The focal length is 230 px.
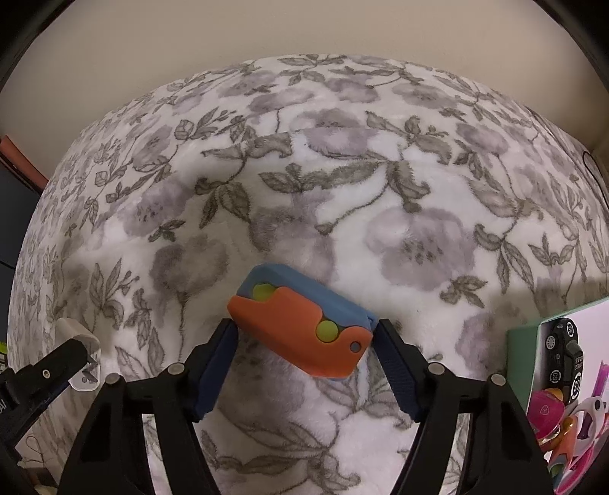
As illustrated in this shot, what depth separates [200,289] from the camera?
14.0 centimetres

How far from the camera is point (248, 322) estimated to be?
4.29 inches

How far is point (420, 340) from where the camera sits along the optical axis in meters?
0.113

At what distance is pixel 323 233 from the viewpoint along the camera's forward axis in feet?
0.463

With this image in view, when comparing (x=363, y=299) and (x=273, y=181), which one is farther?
(x=273, y=181)

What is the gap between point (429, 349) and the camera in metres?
0.111

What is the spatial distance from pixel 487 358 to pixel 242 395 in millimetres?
150

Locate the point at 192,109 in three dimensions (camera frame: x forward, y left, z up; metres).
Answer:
(0.219, 0.136, 0.188)

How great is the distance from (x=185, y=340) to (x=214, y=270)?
5.0 centimetres

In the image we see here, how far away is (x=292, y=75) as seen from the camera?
21.4 centimetres

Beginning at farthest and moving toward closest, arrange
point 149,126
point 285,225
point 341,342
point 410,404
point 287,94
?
point 149,126, point 287,94, point 285,225, point 341,342, point 410,404

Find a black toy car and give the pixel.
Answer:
(565, 354)

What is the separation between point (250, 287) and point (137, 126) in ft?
1.085

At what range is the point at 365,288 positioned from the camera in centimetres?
12.7

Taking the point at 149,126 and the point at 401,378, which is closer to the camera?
the point at 401,378

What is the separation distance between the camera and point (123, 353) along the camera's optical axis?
13.0 cm

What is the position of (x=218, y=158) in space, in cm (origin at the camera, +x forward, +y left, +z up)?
(17.0, 7.0, 8.4)

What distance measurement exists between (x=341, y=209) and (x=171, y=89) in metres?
0.375

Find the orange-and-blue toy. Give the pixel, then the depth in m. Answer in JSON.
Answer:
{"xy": [300, 324], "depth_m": 0.106}
